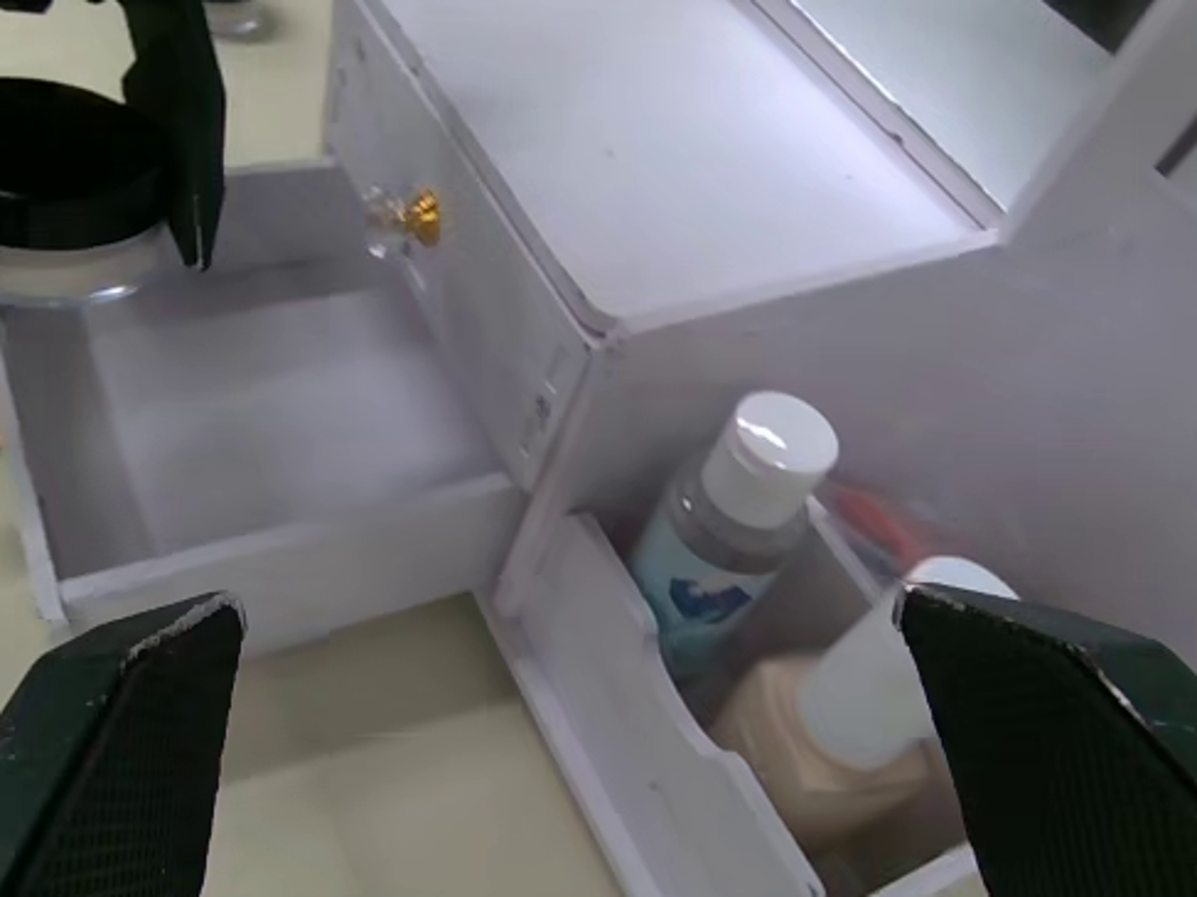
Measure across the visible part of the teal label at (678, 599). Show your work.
Physical size ≈ 2.6 cm
Endpoints: (635, 576), (732, 628)
Size in the image = √((732 - 635)² + (628 - 576)²) = 110 px
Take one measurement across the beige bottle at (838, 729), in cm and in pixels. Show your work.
Physical size ≈ 3.8 cm
Endpoints: (798, 654), (884, 814)
Size in the image = √((884 - 798)² + (814 - 654)²) = 182 px
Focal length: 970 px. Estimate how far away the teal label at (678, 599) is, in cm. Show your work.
Depth = focal length × physical size / size in the image = 970 × 2.6 / 110 = 22.9 cm
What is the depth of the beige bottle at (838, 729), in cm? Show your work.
Depth = focal length × physical size / size in the image = 970 × 3.8 / 182 = 20.3 cm
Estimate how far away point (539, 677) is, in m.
0.27
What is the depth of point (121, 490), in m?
0.28
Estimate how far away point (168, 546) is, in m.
0.28
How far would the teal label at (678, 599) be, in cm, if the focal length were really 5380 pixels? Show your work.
Depth = focal length × physical size / size in the image = 5380 × 2.6 / 110 = 127.2 cm
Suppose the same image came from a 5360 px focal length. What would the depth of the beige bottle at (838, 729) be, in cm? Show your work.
Depth = focal length × physical size / size in the image = 5360 × 3.8 / 182 = 111.9 cm
